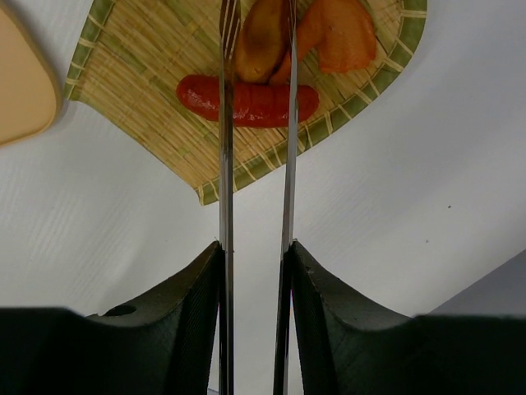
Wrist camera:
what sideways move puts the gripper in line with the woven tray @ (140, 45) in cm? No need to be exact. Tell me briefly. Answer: About 7 centimetres left.
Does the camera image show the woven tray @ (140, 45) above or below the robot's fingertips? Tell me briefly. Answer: The woven tray @ (140, 45) appears above the robot's fingertips in the camera image.
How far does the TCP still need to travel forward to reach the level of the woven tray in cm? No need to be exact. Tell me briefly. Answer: The woven tray is 13 centimetres ahead.
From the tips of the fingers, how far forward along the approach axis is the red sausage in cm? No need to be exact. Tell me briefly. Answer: Around 10 centimetres to go.
